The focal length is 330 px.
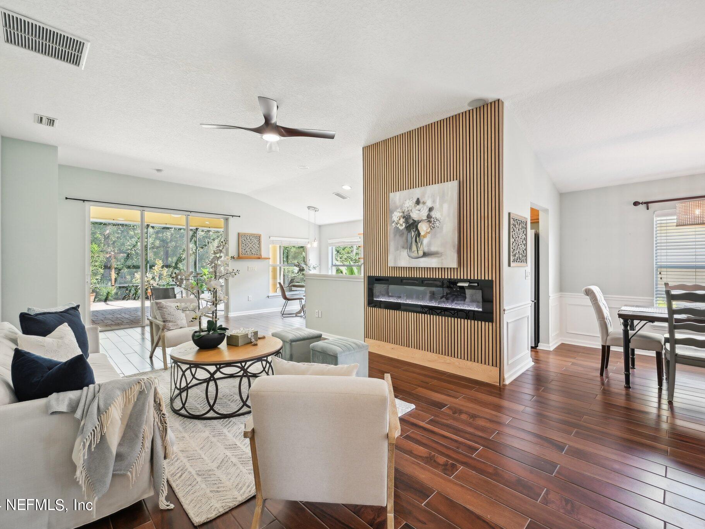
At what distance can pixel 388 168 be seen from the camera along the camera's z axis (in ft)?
14.7

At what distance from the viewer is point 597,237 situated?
5.04 metres

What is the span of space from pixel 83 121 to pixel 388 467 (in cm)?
486

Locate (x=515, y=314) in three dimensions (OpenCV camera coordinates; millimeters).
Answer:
(1818, 552, 3725)

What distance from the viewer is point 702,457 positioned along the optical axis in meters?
2.14

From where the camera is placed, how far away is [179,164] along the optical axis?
5.72m

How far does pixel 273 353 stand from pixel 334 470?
4.91ft

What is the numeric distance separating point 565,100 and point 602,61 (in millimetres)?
559

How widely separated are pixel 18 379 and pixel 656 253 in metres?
6.54

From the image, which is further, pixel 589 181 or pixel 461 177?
pixel 589 181

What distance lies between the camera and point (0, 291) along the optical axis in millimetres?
3985

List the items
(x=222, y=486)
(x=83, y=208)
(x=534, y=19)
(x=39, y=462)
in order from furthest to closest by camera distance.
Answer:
(x=83, y=208) > (x=534, y=19) > (x=222, y=486) > (x=39, y=462)

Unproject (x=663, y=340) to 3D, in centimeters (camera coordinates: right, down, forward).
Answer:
(308, 76, 330)

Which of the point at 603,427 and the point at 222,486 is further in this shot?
the point at 603,427

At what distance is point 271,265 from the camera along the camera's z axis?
907cm

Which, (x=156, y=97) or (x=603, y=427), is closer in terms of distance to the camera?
(x=603, y=427)

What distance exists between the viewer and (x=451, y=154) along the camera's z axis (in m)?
3.79

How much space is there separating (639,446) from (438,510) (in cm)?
162

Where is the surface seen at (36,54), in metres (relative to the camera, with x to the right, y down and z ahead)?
(-2.52, -1.67, 2.67)

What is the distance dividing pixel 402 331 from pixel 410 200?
1658 millimetres

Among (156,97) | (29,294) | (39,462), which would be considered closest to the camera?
(39,462)

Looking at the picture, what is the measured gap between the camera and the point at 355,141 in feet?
15.1

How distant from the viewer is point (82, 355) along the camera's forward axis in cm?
156
